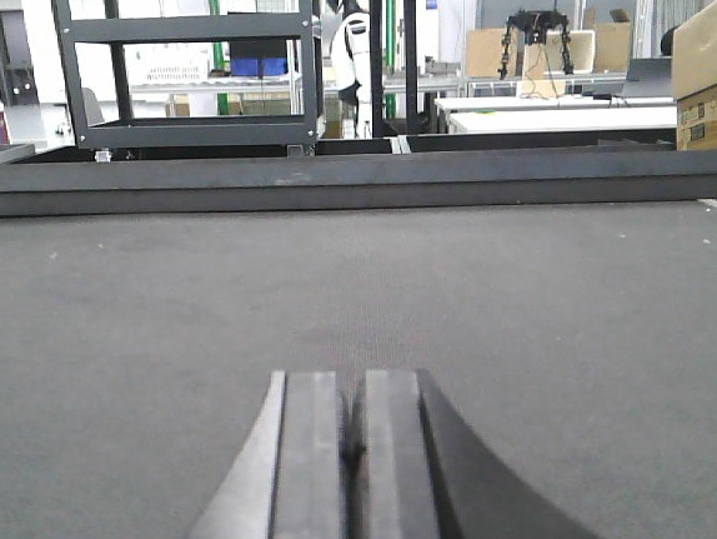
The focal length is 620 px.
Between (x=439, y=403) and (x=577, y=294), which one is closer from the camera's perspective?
(x=439, y=403)

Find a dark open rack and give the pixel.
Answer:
(185,78)

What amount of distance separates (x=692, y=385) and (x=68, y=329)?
557mm

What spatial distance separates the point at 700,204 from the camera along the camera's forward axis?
3.099 ft

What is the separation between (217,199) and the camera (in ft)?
3.258

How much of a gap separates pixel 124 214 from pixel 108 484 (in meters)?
0.686

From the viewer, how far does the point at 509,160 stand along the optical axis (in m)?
0.955

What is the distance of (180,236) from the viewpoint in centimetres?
88.6

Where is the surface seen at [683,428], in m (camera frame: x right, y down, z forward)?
(0.222, 0.108, 0.436)

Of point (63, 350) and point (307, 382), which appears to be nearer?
point (307, 382)

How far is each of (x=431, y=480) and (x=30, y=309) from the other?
677 millimetres

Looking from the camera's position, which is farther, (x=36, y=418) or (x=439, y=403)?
(x=36, y=418)

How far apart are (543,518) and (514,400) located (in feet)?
1.347

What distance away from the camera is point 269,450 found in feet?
0.308

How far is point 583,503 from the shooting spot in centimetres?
37.2

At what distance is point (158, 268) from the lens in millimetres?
770

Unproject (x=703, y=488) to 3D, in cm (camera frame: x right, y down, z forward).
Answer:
(20.5, 13.0, 37.9)

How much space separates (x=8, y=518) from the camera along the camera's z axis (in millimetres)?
371
